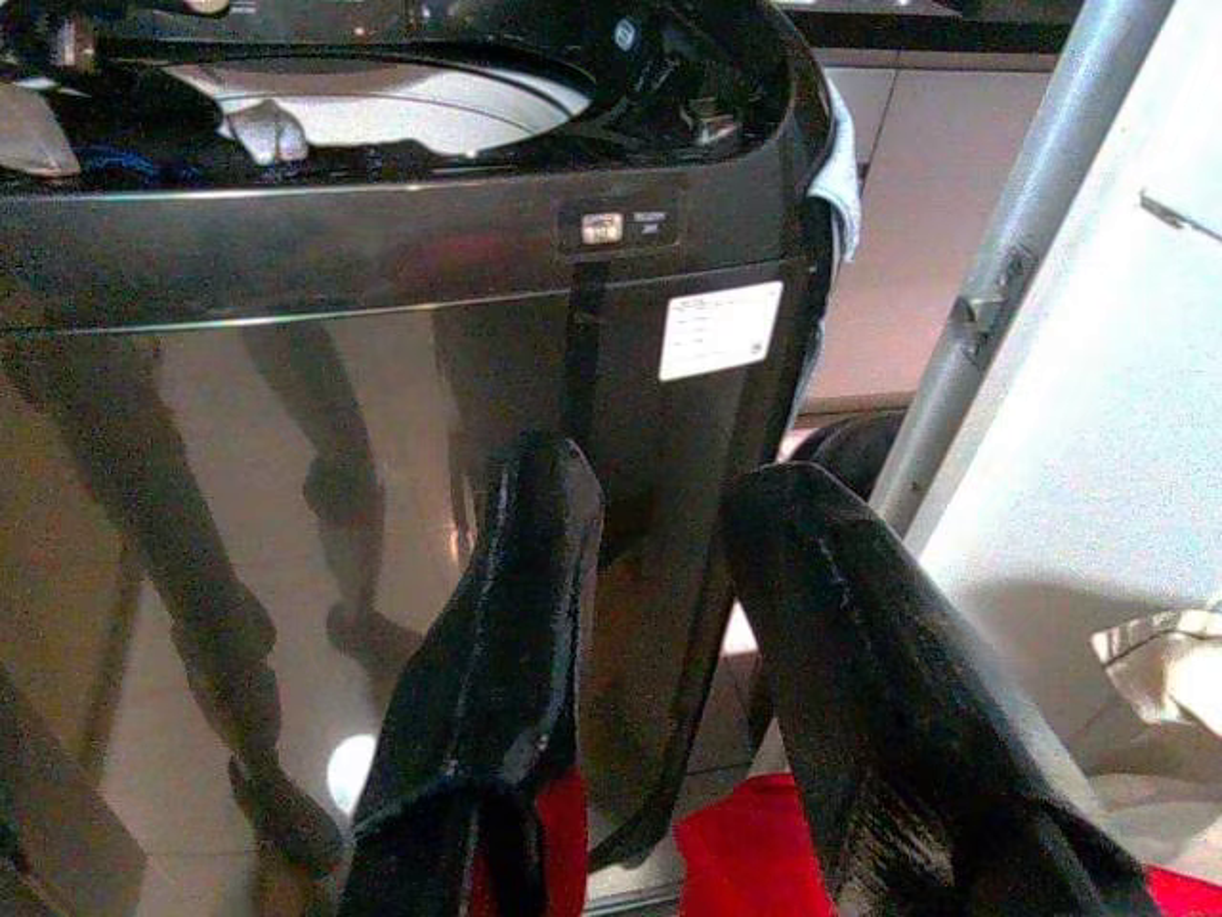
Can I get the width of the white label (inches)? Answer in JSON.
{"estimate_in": 2.3}
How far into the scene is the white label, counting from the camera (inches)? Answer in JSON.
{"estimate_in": 14.6}
